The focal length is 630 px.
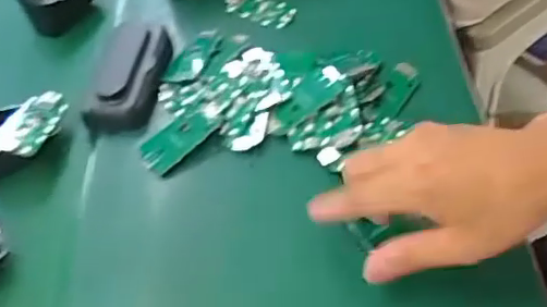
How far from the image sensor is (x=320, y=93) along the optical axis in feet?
1.565

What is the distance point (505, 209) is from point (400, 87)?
177mm

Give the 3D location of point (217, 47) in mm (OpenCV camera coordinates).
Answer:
(-46, -91, 530)

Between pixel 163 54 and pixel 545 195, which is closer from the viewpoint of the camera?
pixel 545 195

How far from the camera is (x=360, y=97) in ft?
1.579

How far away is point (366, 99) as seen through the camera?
47.8cm

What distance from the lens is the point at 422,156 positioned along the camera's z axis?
1.129 ft

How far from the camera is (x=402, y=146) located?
0.356 metres

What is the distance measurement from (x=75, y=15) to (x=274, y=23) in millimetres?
183

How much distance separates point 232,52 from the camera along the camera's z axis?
53.1 centimetres

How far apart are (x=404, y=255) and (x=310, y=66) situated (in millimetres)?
207

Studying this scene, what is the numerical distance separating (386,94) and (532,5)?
0.549 meters

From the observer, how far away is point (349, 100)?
472 millimetres

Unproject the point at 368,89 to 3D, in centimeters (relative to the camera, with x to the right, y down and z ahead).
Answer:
(7.6, -5.1, 48.6)

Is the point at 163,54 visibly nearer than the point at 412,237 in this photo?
No

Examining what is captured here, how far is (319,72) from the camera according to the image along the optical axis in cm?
49.3

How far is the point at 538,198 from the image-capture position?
13.27 inches

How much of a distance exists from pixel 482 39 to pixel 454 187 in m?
0.615

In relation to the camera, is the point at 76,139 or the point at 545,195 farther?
the point at 76,139

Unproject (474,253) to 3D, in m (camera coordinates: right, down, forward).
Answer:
(0.114, 0.056, 0.351)
